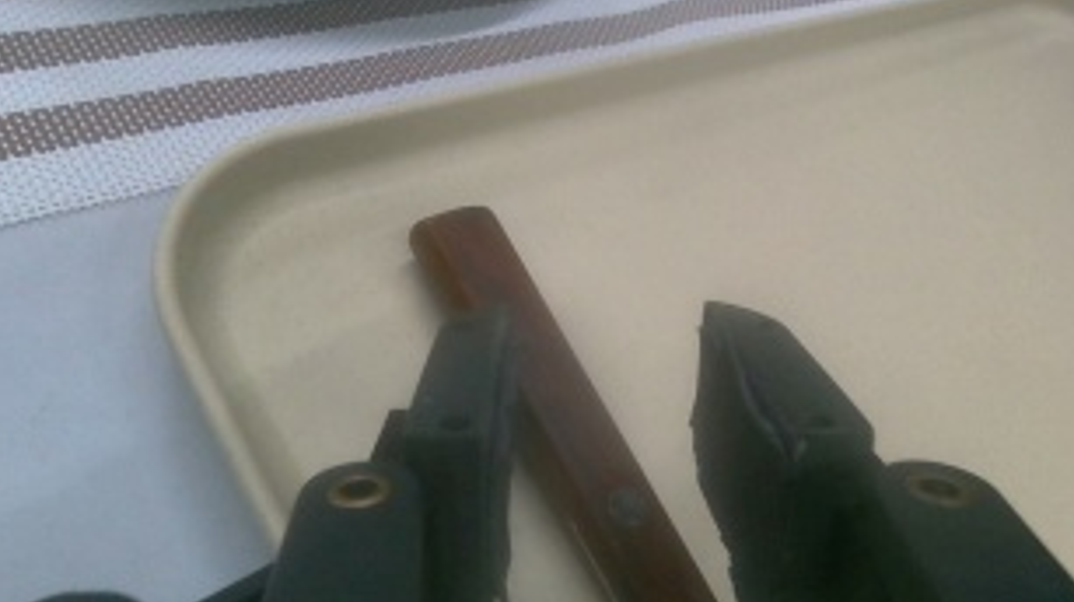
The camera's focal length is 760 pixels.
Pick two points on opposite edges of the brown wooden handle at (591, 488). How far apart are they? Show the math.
Real size ≈ 1.5 cm
Edge pixels: (553, 510), (635, 463)
Size in the image = √((635 − 553)² + (510 − 463)²) = 95 px
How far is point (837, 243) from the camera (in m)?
0.18
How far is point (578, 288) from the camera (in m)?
0.15
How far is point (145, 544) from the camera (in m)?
0.10
